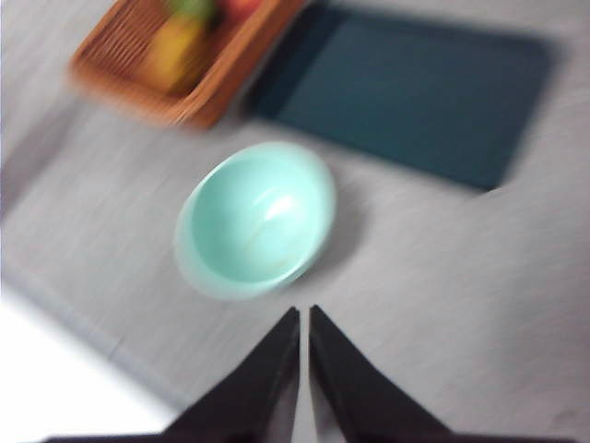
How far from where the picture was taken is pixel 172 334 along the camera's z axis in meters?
0.362

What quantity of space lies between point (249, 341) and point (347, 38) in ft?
1.063

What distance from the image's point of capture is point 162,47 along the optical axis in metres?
0.445

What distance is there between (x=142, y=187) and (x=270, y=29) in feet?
0.709

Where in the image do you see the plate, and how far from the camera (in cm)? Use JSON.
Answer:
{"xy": [406, 92], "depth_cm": 39.7}

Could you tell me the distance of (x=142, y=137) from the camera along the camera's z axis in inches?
18.44

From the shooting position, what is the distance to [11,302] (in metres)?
0.421

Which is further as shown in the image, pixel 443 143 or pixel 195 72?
pixel 195 72

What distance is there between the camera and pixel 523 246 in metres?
0.316

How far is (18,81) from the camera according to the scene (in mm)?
574

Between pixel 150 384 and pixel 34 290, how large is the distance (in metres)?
0.173

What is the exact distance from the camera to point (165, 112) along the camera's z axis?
1.270 ft

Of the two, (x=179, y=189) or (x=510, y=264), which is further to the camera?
(x=179, y=189)

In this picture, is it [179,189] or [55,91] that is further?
[55,91]

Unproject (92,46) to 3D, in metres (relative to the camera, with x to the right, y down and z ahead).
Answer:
(-0.233, -0.193, 0.464)

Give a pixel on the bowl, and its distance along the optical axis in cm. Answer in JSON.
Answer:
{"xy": [255, 220], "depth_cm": 37.9}

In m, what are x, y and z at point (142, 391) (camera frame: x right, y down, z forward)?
(-0.133, 0.143, 0.348)

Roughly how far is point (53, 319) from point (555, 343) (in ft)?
1.397

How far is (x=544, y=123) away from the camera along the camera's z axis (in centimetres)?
35.1

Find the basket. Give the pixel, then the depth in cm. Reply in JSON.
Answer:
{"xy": [218, 90], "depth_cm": 41.2}
